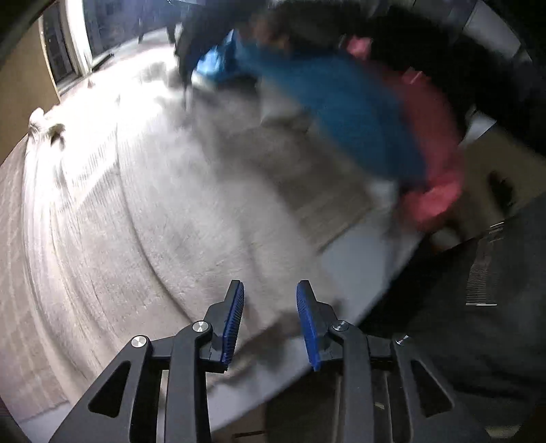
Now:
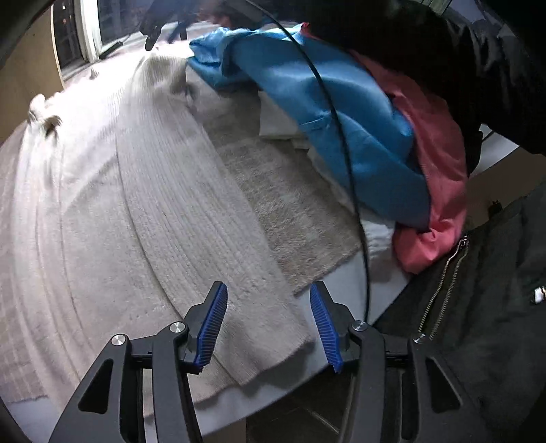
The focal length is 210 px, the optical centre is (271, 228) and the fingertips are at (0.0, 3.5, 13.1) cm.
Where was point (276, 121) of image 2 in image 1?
[276, 106]
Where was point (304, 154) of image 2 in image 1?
[302, 135]
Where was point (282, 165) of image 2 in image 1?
[287, 143]
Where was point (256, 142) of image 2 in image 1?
[259, 126]
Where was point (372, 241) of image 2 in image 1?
[380, 201]
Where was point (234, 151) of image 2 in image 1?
[241, 134]
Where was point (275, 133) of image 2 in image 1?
[276, 116]
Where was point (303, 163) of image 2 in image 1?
[304, 142]
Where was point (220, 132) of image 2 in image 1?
[223, 121]
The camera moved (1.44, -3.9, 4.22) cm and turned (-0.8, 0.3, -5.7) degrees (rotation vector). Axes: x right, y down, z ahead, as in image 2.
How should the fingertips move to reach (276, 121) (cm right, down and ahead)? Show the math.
Match in image 1: (276, 106)
Lens distortion: too large to triangulate
Estimated depth ≈ 16.2 cm
Right of the camera ≈ 0.4 cm
Down from the camera ≈ -9.1 cm
From the fingertips = (right, down, depth) - fingertips = (0.4, -9.1, 16.2) - (0.0, 3.5, 13.1) = (0.4, -12.6, 3.1) cm
Between the fingers? no
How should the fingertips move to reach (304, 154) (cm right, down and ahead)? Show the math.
Match in image 1: (302, 135)
Lens distortion: too large to triangulate
Estimated depth ≈ 16.9 cm
Right of the camera ≈ 2.8 cm
Down from the camera ≈ -6.2 cm
From the fingertips = (right, down, depth) - fingertips = (2.8, -6.2, 16.9) - (0.0, 3.5, 13.1) = (2.8, -9.7, 3.8) cm
Between the fingers? no
